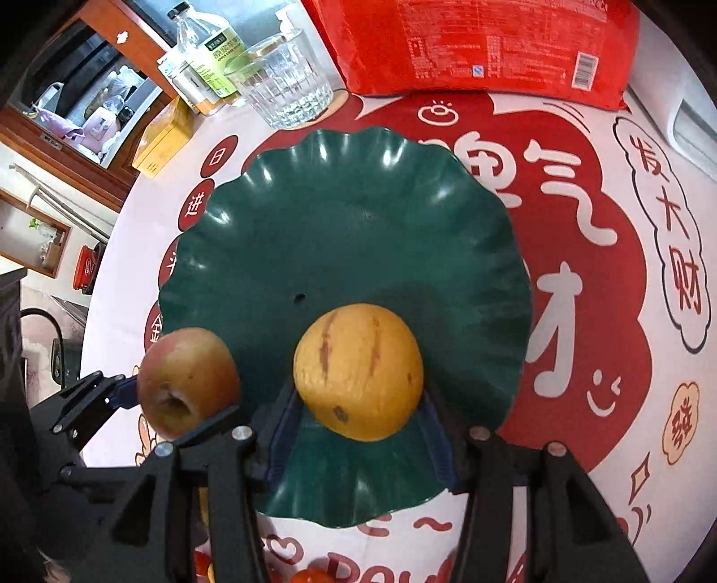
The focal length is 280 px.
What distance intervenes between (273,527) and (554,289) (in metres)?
0.229

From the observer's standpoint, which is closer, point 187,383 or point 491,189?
point 187,383

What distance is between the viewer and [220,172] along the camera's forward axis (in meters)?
0.236

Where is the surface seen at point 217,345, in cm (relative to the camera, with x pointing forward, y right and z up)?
(12.9, -7.4, -2.0)

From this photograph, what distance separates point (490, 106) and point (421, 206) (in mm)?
135

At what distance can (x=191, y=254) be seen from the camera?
0.182 metres

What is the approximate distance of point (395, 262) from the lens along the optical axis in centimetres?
14.2

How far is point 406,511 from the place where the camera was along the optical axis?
0.118 meters

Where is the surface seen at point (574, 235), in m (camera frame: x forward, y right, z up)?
(0.123, 0.129, 0.044)

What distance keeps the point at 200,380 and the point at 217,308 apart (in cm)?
7.8

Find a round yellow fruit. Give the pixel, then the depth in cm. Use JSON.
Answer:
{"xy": [359, 371], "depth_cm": 9.0}

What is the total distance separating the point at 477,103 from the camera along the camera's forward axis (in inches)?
6.45

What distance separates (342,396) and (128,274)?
35.1cm

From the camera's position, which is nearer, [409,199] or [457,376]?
[457,376]

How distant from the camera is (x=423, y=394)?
10.1 cm

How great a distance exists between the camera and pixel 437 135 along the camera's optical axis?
0.547 ft

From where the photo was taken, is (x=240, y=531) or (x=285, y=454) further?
(x=285, y=454)

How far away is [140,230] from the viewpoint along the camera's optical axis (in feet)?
0.911
